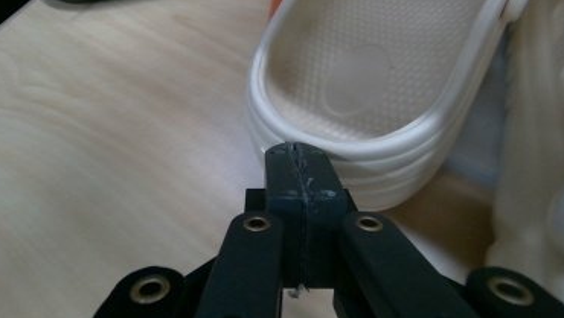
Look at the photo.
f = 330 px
Q1. Depth of pixel [159, 47] minus depth of pixel [240, 127] (cm)? Round it. Reply in plain English.
A1. Roughly 4 centimetres.

Q2. Find the distance between pixel [22, 122] and the camera. In cm, please. Round it. Reply in plain English.
A2. Approximately 22 centimetres.

Q3. Find out if pixel [119, 262] is farther than 30 centimetres from the camera
Write 1 for yes and 0 for no.
A3. 0

Q4. What's the front-to-back distance from pixel [464, 95] to pixel [32, 256], relative to the camera (cm)? Round it. Reply in plain English.
A4. Pixel [32, 256] is farther by 7 centimetres.

Q5. Give the depth of pixel [480, 47] relative to the camera. In cm, please. Round it. Reply in plain English.
A5. Close to 10 centimetres.

Q6. If you stretched a string from pixel [119, 262] straight to pixel [159, 47], how long would it be (cm)? Round it. Reply in plain English.
A6. Somewhere around 15 centimetres.

